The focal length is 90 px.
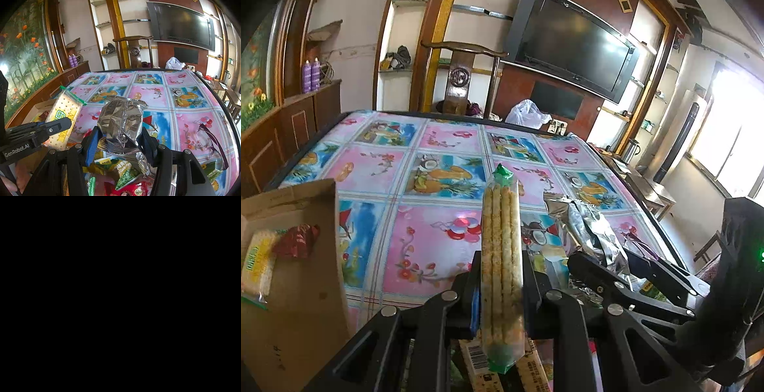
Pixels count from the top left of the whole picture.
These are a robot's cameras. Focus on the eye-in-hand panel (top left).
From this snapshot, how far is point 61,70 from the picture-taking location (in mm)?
1167

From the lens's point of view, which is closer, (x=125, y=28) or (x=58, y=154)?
(x=58, y=154)

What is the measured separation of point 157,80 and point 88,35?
1.601 m

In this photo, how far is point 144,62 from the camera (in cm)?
132.1

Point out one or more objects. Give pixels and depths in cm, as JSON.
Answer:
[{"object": "flowery tablecloth", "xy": [150, 93], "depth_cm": 30.8}, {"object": "green pea bag", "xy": [120, 170], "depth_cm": 11.3}]

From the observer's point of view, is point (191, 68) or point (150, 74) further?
point (191, 68)

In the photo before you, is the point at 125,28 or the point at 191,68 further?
the point at 191,68

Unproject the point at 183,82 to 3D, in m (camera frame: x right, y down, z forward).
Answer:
(0.282, -0.097, 0.326)

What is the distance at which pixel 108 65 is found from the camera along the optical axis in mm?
1496

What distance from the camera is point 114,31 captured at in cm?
108.6

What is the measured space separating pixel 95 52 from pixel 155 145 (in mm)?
1741

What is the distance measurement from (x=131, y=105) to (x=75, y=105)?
0.295 ft

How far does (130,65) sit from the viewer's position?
4.655 feet

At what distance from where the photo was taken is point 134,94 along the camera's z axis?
321 mm

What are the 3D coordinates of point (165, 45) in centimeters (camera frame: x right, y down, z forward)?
(73.0, -91.7, 111.1)

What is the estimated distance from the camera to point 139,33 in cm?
110.6

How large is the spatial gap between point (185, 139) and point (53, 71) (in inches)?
61.03

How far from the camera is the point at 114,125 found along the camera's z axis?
0.339 feet
